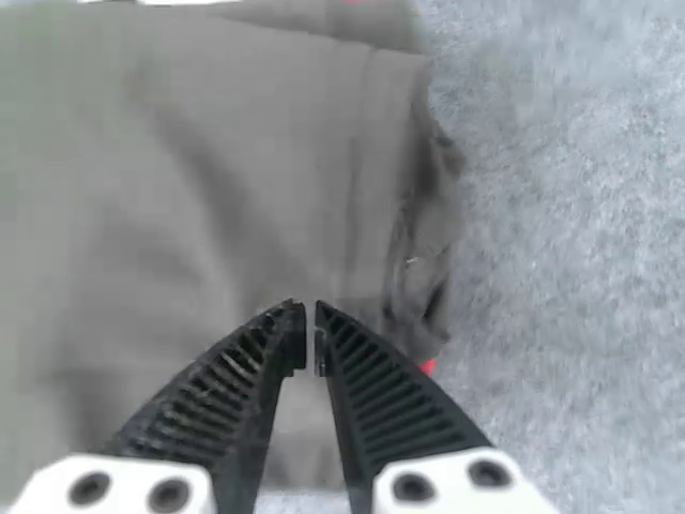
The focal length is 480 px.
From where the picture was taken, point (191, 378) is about 99 mm away.
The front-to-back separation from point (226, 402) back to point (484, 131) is 83 mm.
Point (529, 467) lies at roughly 207 mm from the camera.
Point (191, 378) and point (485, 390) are 140 mm apart.
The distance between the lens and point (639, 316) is 191 mm.
